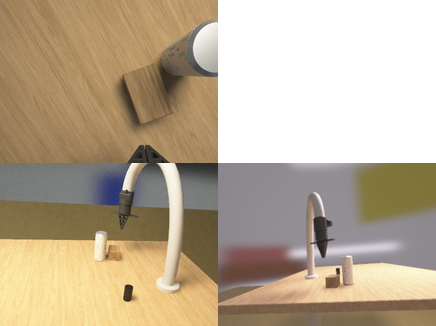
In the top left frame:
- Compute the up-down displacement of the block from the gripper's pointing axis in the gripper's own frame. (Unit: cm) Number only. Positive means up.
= 4.3
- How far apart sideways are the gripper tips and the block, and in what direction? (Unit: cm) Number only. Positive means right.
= 1.1
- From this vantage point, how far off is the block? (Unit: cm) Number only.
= 24.8
